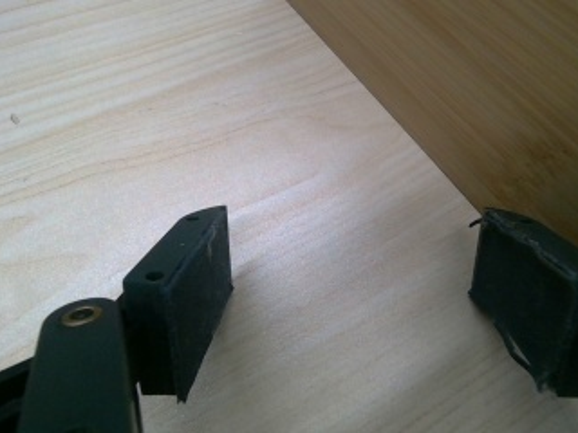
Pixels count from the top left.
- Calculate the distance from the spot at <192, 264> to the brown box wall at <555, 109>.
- It's about 7.8 centimeters.
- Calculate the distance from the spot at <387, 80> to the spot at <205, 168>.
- It's about 6.6 centimeters.
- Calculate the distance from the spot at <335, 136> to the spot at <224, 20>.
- It's about 7.7 centimeters.
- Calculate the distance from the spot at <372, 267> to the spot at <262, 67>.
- It's about 8.9 centimeters.
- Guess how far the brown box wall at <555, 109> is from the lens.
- Estimated at 7.5 centimeters.
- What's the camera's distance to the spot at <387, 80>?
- 12.6 centimeters from the camera.
